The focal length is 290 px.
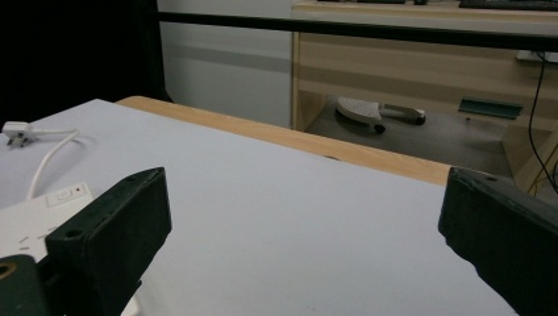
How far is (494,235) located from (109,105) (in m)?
0.702

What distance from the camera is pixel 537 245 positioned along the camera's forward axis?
0.202ft

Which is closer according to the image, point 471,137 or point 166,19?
point 166,19

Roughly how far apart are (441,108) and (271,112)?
853 millimetres

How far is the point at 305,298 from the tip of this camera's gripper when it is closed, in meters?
0.180

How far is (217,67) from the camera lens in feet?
5.334

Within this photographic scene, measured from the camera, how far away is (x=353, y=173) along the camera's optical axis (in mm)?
407

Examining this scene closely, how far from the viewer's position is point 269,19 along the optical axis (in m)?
1.053

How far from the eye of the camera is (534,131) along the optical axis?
118.3 centimetres

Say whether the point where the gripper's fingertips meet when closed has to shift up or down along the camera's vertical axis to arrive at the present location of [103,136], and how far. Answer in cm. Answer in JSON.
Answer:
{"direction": "up", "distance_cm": 4.5}

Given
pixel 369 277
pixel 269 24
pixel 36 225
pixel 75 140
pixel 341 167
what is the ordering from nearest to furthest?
pixel 369 277 < pixel 36 225 < pixel 341 167 < pixel 75 140 < pixel 269 24

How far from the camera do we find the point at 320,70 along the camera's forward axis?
1442 millimetres

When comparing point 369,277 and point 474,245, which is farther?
point 369,277

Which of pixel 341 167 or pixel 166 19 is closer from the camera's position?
pixel 341 167

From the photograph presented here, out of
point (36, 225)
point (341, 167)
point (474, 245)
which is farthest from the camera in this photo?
point (341, 167)

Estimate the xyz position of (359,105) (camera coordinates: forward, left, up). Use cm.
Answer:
(186.9, -53.2, 33.8)

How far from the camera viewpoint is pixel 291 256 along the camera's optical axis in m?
0.286

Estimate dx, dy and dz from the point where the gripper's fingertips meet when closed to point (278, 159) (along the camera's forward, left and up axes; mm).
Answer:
(323, 9, 3)

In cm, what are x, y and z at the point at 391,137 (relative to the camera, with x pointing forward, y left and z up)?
(172.6, -68.2, 12.2)

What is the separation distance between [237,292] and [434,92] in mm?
1321

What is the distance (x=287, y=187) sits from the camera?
0.380 metres

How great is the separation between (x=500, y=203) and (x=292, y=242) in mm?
246

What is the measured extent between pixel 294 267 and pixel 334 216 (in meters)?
0.087

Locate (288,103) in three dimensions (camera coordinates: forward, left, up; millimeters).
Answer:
(1571, -57, 298)

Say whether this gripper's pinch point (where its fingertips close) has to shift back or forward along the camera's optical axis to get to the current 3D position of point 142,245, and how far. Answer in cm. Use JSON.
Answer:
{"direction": "back", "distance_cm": 3.5}

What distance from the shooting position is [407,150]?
1.589 m

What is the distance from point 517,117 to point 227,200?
135.0 centimetres
